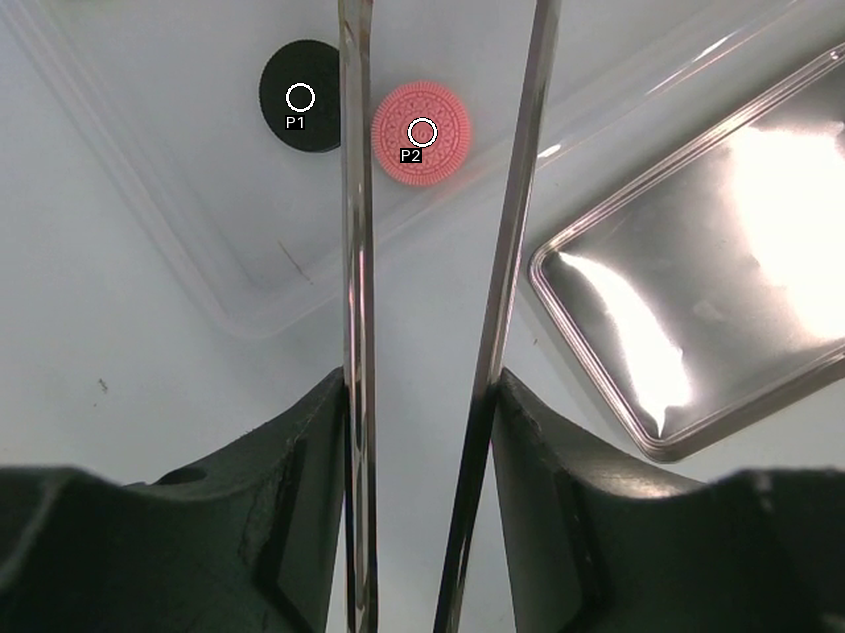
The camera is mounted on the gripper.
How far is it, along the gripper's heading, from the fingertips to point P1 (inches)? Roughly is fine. 5 inches
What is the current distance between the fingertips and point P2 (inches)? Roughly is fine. 5 inches
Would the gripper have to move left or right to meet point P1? left
